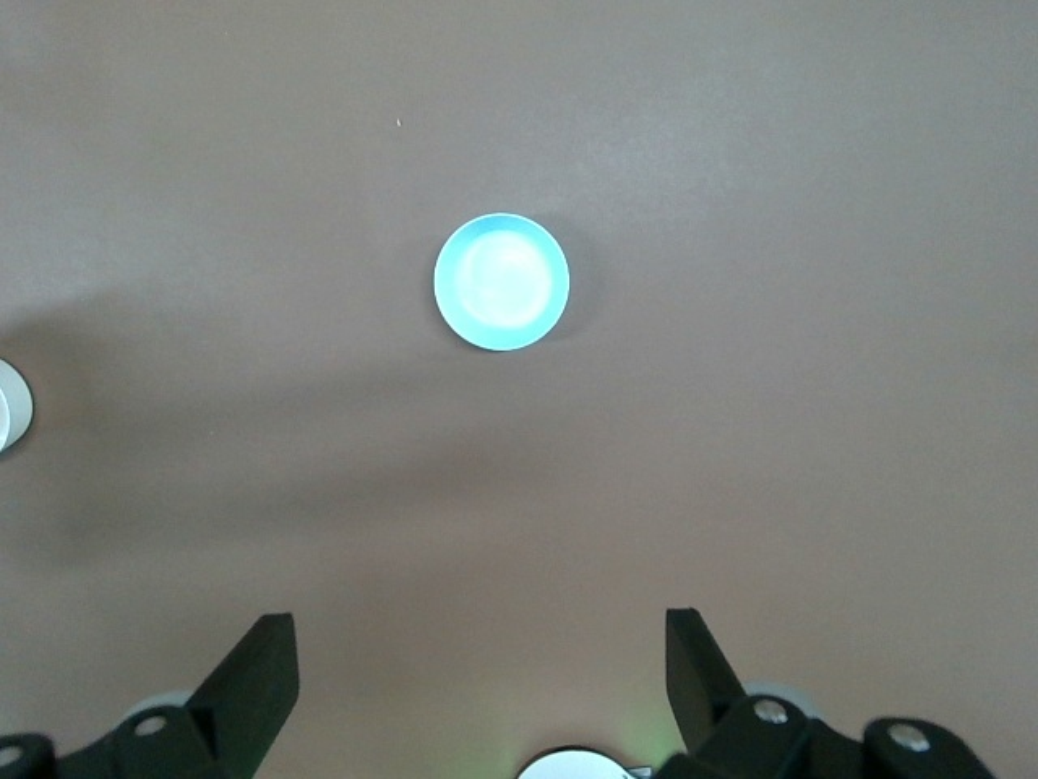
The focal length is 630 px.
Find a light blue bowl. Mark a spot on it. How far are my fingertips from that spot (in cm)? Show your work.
Where the fingertips would meet: pixel (481, 620), depth ≈ 16.4 cm
Light blue bowl: pixel (503, 271), depth ≈ 58.2 cm
Ahead = object depth - fingertip depth = 58.2 - 16.4 = 41.8 cm
Right of the fingertips ≈ -0.7 cm
Down from the fingertips ≈ -17.1 cm
Total distance = sqrt(ahead^2 + right^2 + down^2) = sqrt(41.8^2 + (-0.7)^2 + (-17.1)^2) = 45.2 cm
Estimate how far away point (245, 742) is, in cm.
12.3
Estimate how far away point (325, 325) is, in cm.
61.0
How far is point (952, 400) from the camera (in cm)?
60.7
